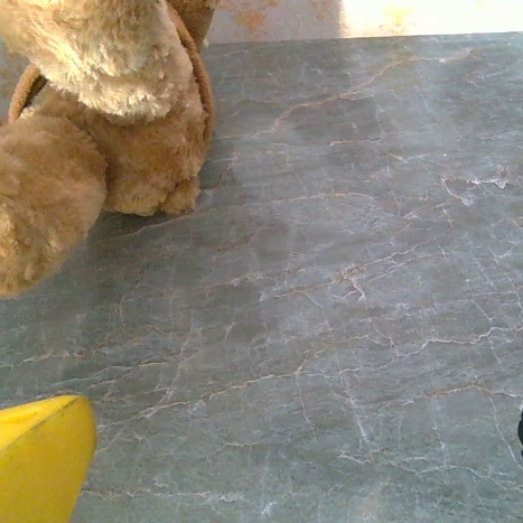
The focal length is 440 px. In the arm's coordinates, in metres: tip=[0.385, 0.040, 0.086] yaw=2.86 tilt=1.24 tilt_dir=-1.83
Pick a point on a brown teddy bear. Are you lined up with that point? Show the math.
Brown teddy bear: at (77, 120)
Where the gripper would land if lowered straight down: (323, 517)
Error right in the picture: about -0.110 m
Error up in the picture: about 0.159 m
Picture right, in the arm's axes = (cos(yaw), sin(yaw)) = (cos(2.86), sin(2.86)) = (-0.961, 0.278)
Picture up, in the arm's axes = (-sin(yaw), cos(yaw)) = (-0.278, -0.961)
Move = error right * picture right + error up * picture up = -0.110 * (-0.961, 0.278) + 0.159 * (-0.278, -0.961) = (0.062, -0.183) m
Target = tip + move = (0.385, 0.040) + (0.062, -0.183) = (0.447, -0.143) m
Distance to move = sqrt(0.062^2 + (-0.183)^2) = 0.193 m
Lined up (within 0.02 m)? 0.193 >= 0.02, so no
